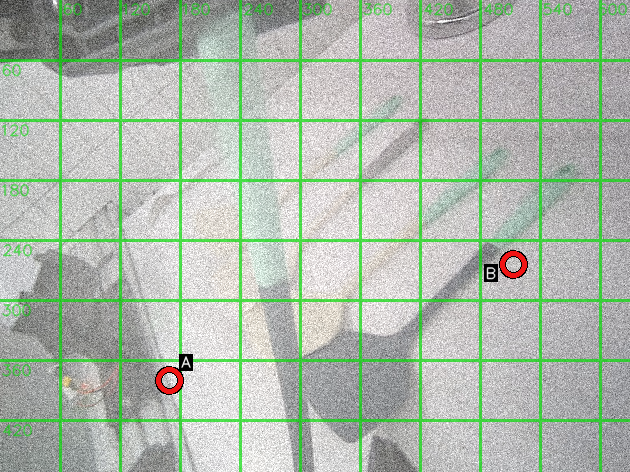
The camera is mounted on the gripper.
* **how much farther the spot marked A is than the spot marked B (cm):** 6.0
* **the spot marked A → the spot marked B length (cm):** 37.4
